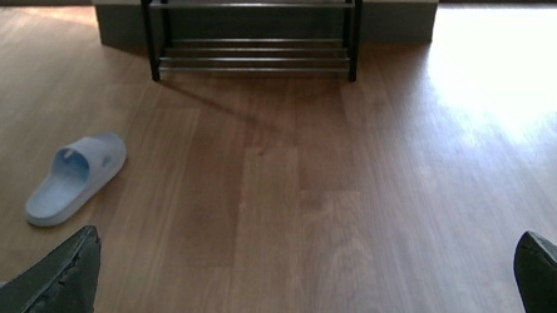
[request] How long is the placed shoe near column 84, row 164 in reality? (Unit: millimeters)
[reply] Approx. 210 mm.
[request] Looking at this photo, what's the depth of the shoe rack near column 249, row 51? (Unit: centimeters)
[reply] Approx. 134.0 cm.
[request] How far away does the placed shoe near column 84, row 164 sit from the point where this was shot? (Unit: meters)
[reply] Approx. 0.870 m.
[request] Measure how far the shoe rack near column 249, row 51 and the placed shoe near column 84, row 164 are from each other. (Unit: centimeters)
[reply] Approx. 60.7 cm.
